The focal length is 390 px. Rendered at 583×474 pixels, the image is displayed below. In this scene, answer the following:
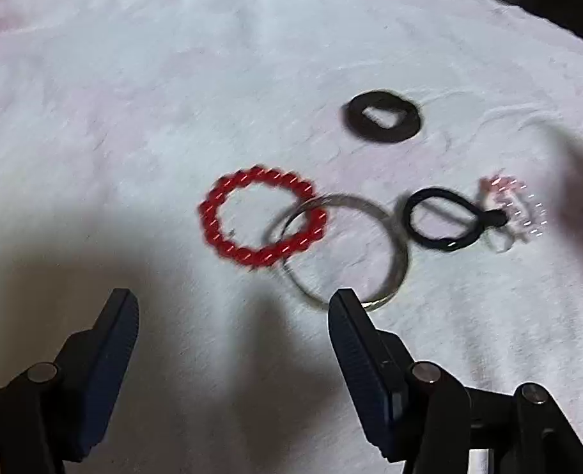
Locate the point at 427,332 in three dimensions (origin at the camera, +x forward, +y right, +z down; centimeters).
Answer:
(16.5, 6.1, 4.3)

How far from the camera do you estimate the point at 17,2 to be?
0.346 m

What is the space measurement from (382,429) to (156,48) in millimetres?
316

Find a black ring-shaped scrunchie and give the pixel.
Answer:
[383, 116]

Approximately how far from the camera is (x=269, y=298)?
0.555 feet

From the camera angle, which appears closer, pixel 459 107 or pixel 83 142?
pixel 83 142

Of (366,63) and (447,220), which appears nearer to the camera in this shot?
(447,220)

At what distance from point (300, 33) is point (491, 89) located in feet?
0.580

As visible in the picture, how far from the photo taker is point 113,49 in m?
0.287

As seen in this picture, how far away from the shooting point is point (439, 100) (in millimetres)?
265

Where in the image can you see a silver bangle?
(342, 252)

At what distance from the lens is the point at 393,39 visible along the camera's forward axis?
1.081ft

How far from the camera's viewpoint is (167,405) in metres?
0.135

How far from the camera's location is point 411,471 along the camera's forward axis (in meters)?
0.059

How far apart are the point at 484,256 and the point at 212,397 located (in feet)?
0.485

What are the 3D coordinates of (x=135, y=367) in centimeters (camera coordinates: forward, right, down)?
(14.2, -6.0, 5.4)

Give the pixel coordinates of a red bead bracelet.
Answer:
(262, 225)

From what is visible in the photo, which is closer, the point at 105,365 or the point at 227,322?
the point at 105,365

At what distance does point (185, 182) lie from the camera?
201 mm

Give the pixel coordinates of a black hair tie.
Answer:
[445,219]

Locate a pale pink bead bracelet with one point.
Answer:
[512,208]

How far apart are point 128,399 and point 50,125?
0.187 metres
